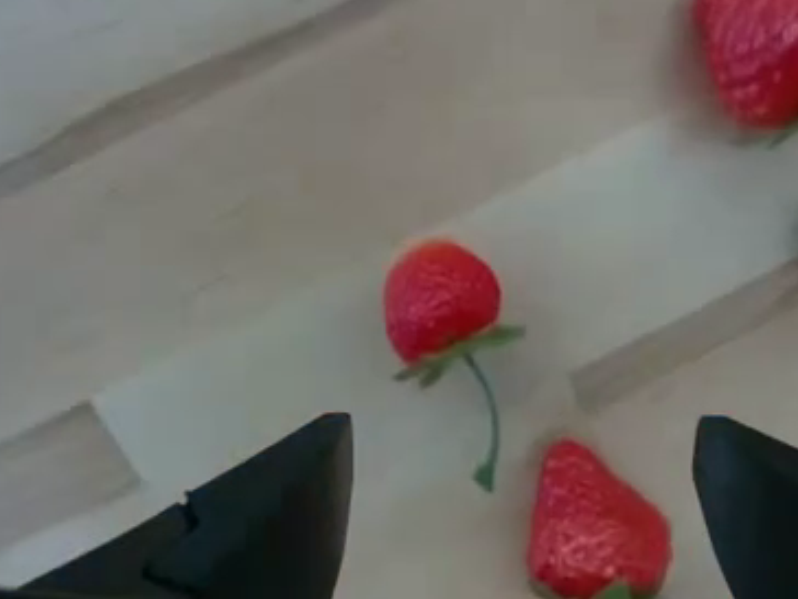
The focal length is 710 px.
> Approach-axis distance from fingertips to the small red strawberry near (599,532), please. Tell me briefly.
0.025 metres more.
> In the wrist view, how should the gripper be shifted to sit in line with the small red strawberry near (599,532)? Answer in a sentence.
Translate 0.018 metres right and 0.034 metres down.
